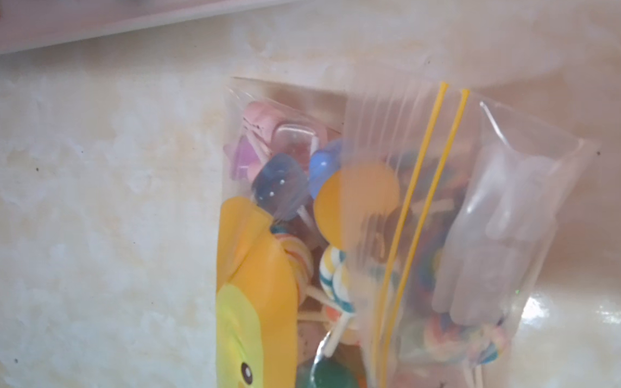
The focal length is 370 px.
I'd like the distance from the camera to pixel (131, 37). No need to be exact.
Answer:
approx. 20 cm
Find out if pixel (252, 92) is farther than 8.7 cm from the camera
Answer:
yep
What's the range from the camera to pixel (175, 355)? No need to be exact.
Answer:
approx. 23 cm
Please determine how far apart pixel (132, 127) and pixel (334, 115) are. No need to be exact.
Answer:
approx. 11 cm
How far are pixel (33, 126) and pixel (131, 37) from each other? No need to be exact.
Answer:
approx. 9 cm
